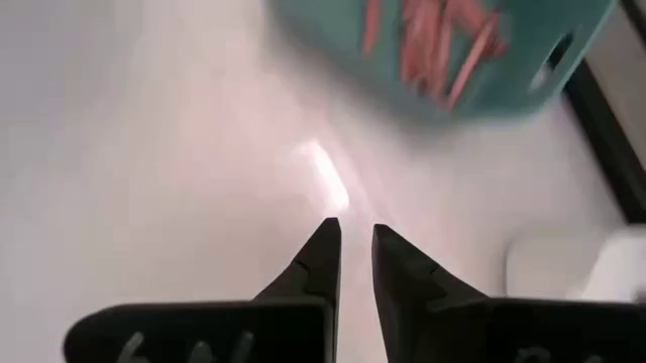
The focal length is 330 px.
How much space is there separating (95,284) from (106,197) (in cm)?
5.8

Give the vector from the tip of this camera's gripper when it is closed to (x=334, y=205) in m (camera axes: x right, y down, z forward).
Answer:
(-0.005, -0.002, 0.131)

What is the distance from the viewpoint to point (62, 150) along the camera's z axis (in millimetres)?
221

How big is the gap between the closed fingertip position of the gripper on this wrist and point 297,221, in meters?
0.130

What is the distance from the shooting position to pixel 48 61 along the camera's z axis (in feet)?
0.738

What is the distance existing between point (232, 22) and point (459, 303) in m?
0.251

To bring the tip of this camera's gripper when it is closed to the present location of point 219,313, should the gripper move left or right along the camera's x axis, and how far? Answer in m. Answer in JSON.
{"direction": "left", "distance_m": 0.022}

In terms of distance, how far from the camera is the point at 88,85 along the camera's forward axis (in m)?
0.227

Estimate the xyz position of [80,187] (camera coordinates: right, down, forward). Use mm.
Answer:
(-167, 3, 220)

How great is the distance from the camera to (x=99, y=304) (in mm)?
214

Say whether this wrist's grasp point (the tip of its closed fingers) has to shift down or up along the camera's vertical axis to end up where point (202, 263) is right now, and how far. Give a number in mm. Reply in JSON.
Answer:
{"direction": "down", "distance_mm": 37}

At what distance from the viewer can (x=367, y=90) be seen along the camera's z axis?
25.0cm

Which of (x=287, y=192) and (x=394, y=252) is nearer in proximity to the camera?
(x=394, y=252)

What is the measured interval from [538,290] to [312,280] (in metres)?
0.229

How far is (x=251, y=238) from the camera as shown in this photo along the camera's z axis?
0.230 meters

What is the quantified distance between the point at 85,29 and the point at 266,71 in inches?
5.12

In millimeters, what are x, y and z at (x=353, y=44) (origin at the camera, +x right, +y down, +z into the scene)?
(20, -103, 245)

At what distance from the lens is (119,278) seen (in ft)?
0.713

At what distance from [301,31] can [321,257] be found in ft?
0.697

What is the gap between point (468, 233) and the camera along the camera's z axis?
9.81 inches

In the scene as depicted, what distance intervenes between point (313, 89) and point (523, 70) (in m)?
0.150

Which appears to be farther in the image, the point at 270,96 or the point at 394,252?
the point at 270,96

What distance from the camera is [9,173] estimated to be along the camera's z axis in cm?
21.5

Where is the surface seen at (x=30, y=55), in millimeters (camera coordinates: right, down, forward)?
(-204, -87, 224)
